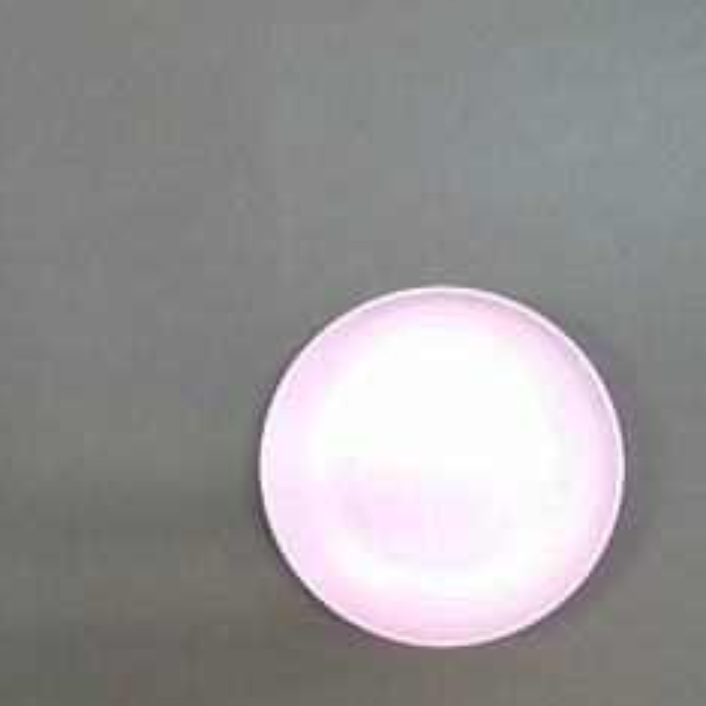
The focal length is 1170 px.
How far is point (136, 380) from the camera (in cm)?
65.7
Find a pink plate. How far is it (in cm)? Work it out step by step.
Pixel: (443, 437)
Edges: (262, 467), (623, 467)
Size in the image = 623 - 262 = 361 px
Physical size ≈ 19.7 cm
Depth = focal length * physical size / size in the image = 1170 * 19.7 / 361 = 63.8 cm
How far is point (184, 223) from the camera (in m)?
0.649
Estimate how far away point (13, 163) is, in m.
0.649
